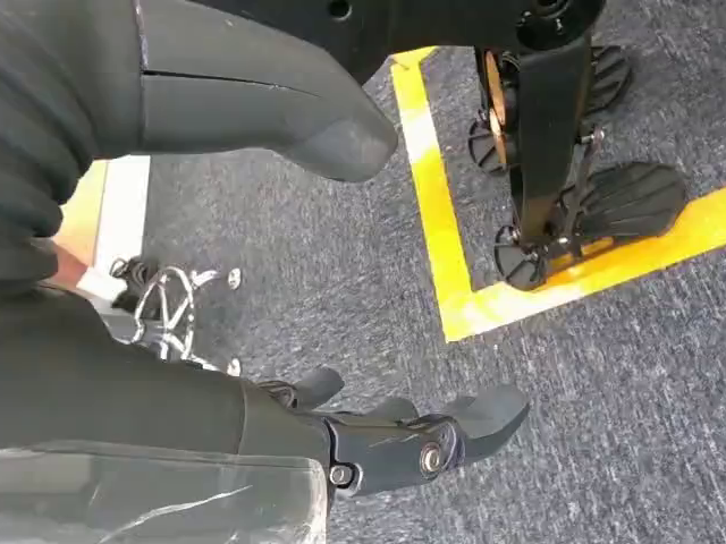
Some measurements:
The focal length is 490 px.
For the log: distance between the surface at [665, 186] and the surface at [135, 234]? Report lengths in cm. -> 145.9 centimetres
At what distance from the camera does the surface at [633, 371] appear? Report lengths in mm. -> 536 millimetres
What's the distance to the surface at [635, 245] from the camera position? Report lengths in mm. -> 562 millimetres
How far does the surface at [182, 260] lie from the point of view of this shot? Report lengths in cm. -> 131.2 centimetres
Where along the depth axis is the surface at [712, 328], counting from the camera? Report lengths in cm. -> 49.1 centimetres
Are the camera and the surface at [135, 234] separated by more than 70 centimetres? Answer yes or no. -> yes
